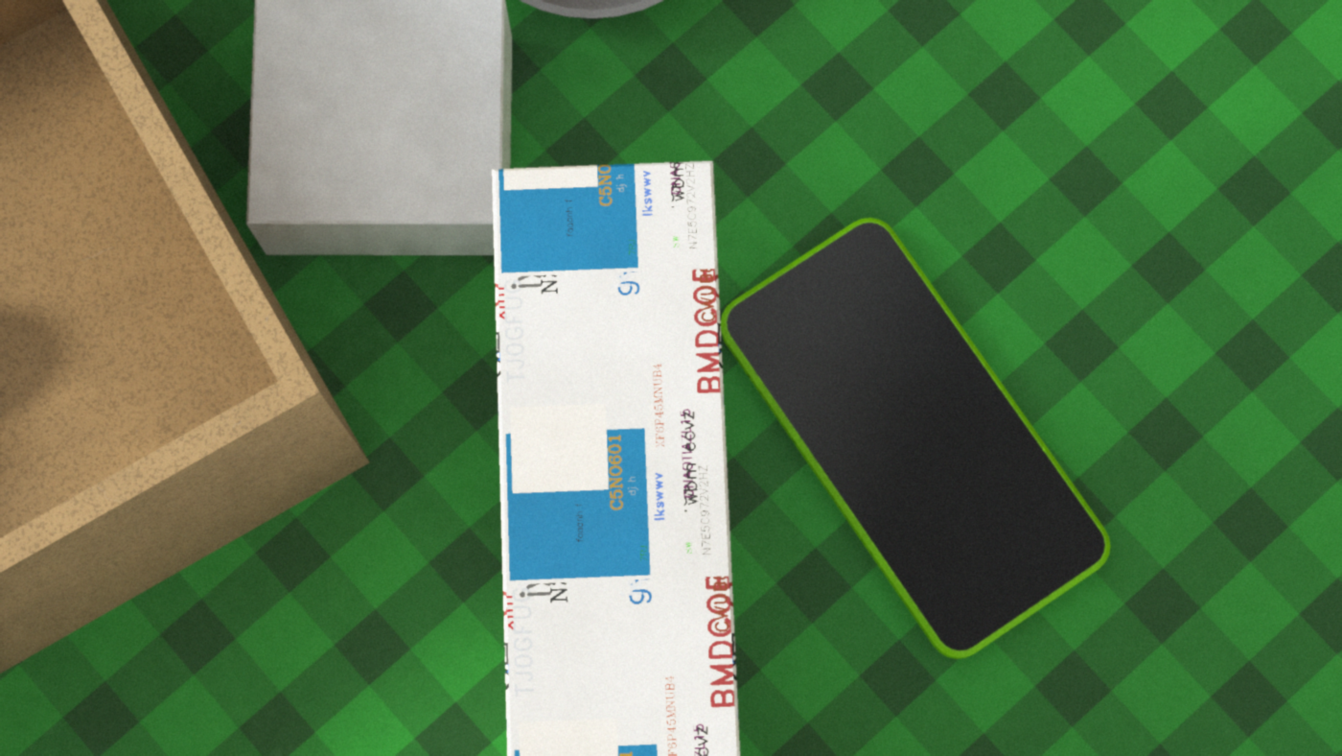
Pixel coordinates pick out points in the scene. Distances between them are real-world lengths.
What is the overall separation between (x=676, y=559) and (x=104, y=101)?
33.2cm

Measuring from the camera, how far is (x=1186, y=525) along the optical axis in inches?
31.62

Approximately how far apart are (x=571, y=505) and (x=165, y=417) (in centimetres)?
25.0

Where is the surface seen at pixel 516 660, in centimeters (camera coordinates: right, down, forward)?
(-3.8, 7.0, 59.5)

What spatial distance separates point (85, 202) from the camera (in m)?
0.822

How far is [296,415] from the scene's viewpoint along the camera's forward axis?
0.700 metres

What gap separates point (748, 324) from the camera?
2.651 feet

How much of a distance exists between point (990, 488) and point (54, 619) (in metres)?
0.305

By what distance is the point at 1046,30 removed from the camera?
838mm

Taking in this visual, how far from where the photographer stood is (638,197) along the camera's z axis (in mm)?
619

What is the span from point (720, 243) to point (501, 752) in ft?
0.611

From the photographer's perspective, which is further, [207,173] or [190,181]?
[207,173]

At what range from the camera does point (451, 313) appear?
0.817 metres

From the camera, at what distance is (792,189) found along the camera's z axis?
0.826 meters

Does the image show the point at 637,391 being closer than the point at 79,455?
Yes

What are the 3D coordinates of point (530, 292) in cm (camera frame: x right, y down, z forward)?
(-3.6, -2.2, 61.4)

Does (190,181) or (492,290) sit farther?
(492,290)
